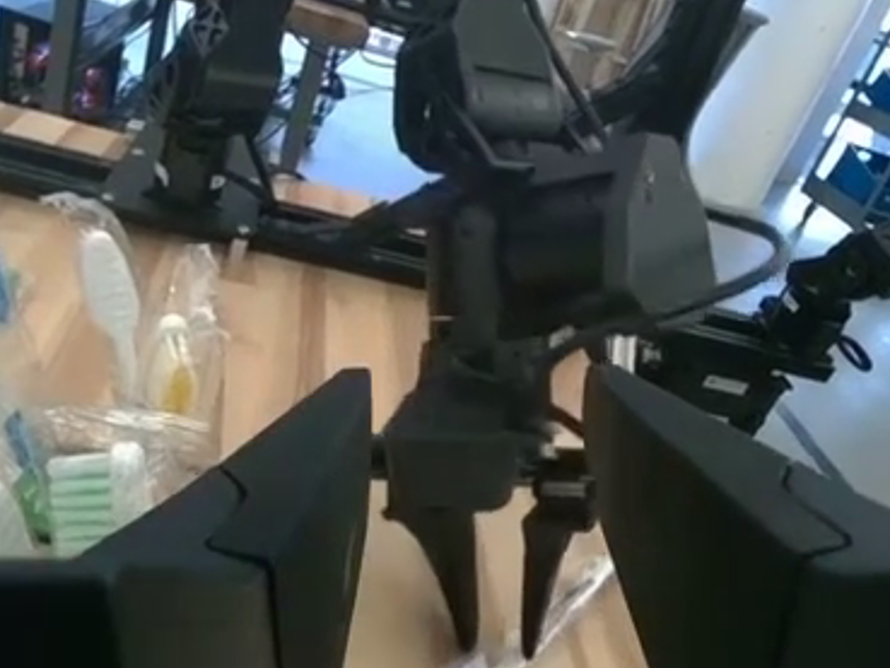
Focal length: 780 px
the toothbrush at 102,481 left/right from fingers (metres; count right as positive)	-0.065
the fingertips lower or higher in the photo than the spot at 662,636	higher
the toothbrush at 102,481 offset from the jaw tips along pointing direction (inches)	0.7
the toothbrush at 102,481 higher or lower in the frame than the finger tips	lower
